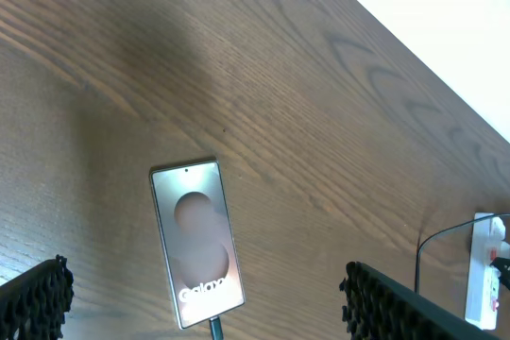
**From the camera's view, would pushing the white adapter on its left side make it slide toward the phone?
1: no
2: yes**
1: no

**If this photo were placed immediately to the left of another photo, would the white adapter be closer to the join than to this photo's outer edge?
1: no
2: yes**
2: yes

